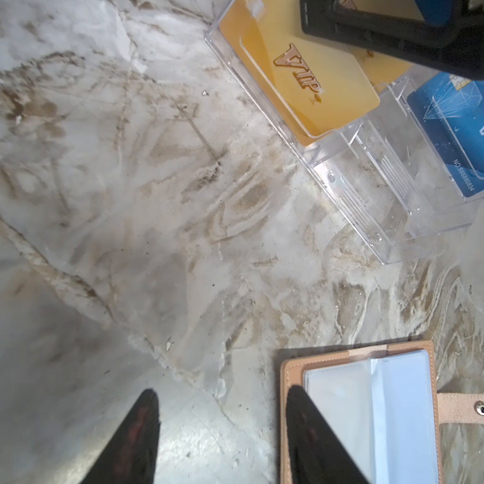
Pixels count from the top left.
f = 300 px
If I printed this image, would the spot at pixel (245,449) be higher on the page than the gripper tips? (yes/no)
no
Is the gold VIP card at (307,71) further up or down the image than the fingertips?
up
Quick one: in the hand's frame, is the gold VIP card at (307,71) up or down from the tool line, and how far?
8.8cm up
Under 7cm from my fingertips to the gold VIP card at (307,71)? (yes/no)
no
